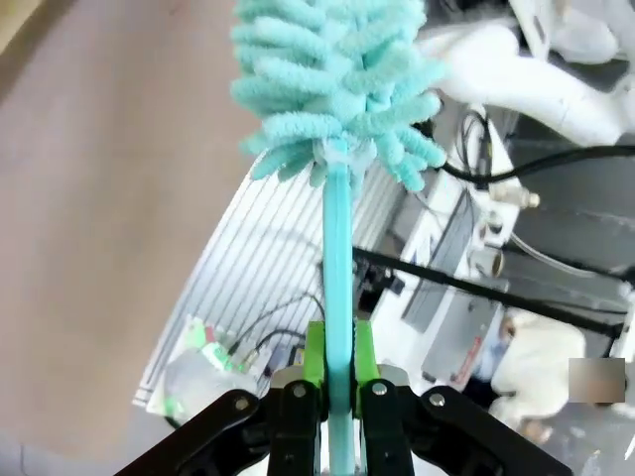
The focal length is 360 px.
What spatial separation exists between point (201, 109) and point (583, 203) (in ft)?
9.357

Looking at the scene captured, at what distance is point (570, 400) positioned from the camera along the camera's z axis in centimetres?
119.8

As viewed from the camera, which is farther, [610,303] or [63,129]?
[610,303]

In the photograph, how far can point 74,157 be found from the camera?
0.408 metres

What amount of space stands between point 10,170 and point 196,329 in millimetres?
491

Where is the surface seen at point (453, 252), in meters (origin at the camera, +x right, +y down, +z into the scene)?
(0.416, 0.027, 1.053)

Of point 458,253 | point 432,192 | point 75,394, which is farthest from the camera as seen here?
point 458,253

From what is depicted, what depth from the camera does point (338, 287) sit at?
0.121m

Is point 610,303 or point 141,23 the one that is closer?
point 141,23

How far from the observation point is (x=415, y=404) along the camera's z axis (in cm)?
10.0

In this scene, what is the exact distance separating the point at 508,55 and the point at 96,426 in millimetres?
971

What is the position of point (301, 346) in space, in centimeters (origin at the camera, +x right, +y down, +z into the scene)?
(-4.5, 26.7, 90.6)

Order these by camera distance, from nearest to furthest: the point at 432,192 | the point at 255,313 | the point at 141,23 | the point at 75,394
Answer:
the point at 141,23 < the point at 75,394 < the point at 255,313 < the point at 432,192

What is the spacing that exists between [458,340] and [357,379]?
108.0 cm

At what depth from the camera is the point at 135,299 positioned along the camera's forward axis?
505 millimetres

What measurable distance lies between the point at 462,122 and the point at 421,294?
0.529 metres

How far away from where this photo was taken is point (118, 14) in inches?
15.21

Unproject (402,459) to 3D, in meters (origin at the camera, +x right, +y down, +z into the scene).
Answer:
(0.020, 0.052, 0.074)

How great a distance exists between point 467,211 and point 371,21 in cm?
106.9

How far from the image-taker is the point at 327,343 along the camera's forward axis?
0.402ft

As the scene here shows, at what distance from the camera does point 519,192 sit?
1.112 meters

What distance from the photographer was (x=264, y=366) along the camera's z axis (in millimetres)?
847

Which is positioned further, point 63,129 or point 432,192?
point 432,192
